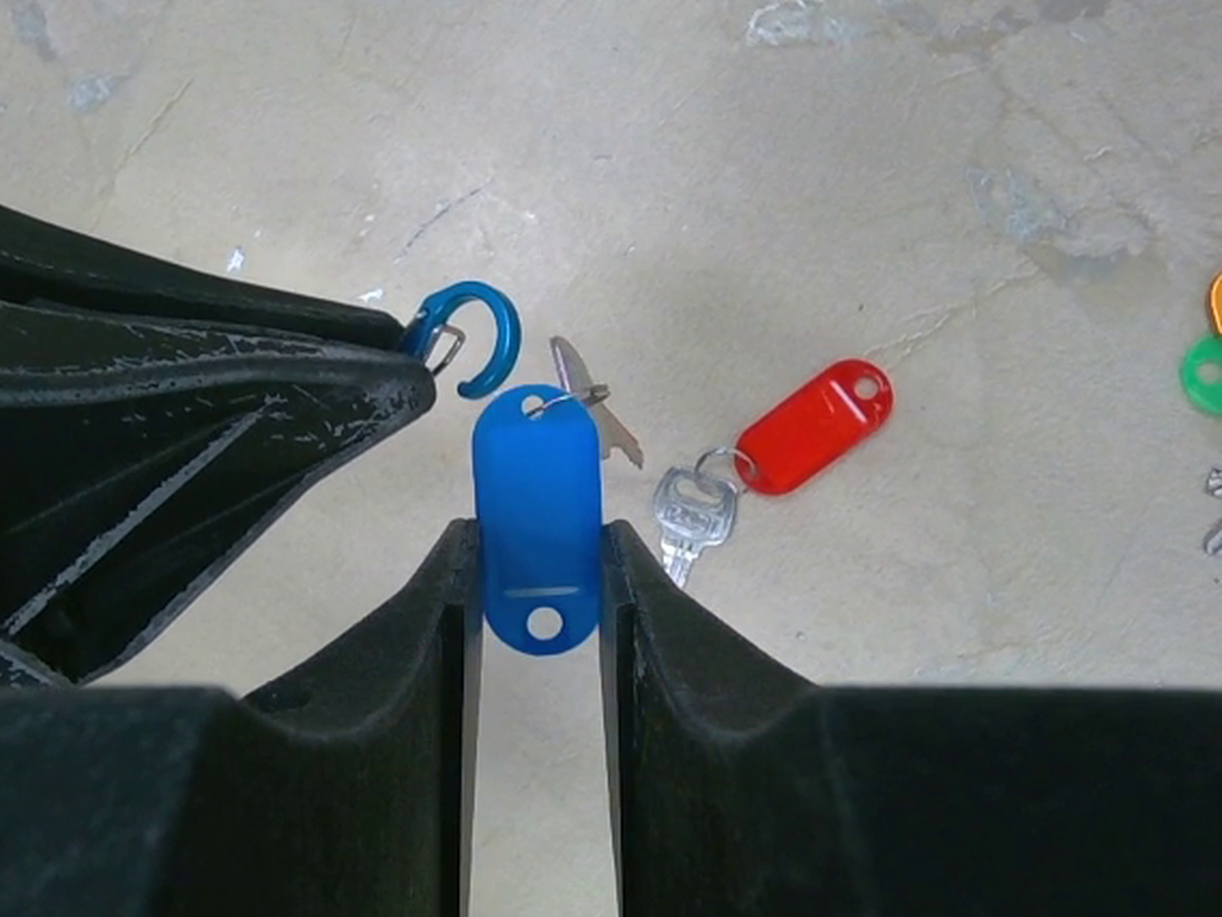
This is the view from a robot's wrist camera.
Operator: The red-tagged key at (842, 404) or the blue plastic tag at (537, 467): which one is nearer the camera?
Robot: The blue plastic tag is nearer.
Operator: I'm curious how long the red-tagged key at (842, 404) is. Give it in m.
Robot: 0.05 m end to end.
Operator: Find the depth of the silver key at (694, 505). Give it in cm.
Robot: Estimated at 25 cm.
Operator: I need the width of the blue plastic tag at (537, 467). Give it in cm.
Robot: It measures about 2 cm.
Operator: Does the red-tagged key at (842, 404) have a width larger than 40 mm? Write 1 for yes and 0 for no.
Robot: 0
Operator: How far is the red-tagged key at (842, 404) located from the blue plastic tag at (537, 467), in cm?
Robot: Somewhere around 13 cm.
